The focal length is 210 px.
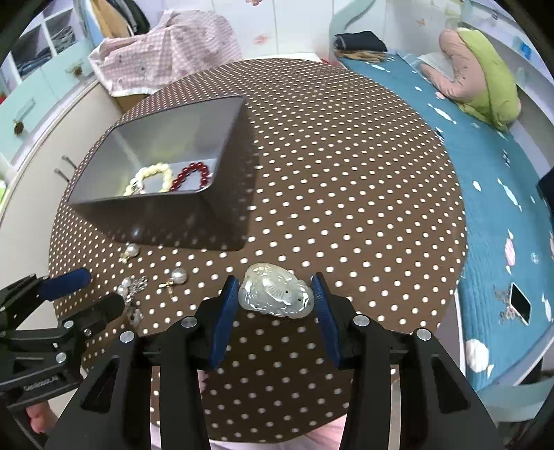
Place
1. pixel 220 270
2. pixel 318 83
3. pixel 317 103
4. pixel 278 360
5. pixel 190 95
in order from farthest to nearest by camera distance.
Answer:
pixel 190 95, pixel 318 83, pixel 317 103, pixel 220 270, pixel 278 360

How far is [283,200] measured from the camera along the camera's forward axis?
16.7 centimetres

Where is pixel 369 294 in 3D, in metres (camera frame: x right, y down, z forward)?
(0.063, 0.042, 0.126)

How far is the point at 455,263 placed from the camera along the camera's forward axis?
0.402ft

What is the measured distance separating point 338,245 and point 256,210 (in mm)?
67

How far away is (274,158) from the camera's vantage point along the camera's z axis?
190mm

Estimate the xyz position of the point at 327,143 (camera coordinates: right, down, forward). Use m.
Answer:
(0.053, -0.086, 0.194)

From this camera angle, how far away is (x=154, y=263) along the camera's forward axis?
15.4 cm

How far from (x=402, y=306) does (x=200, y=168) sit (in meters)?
0.20

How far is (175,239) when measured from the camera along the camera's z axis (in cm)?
14.3

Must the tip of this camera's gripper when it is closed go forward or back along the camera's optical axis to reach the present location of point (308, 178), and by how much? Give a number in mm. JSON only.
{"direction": "forward", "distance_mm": 46}

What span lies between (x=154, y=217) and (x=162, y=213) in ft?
0.03

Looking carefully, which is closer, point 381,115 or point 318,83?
point 381,115

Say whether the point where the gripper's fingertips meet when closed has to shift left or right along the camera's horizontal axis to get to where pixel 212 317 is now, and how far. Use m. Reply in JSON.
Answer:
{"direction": "left", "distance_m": 0.026}

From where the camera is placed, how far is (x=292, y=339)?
4.70 inches

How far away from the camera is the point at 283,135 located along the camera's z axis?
20.6cm

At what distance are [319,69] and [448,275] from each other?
36.4cm

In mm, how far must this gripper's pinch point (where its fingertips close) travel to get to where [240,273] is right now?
28

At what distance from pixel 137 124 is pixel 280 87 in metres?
0.21

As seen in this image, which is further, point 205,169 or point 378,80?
point 378,80

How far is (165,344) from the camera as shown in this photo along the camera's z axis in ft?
0.20

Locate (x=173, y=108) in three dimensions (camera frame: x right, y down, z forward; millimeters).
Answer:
(-81, -100, 141)

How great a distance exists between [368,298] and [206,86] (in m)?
0.39

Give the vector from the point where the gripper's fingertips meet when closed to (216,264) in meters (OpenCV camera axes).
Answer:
(-0.042, -0.012, 0.019)

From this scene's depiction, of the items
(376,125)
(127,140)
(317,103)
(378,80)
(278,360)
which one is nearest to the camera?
(278,360)

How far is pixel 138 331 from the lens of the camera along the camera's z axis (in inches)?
5.06
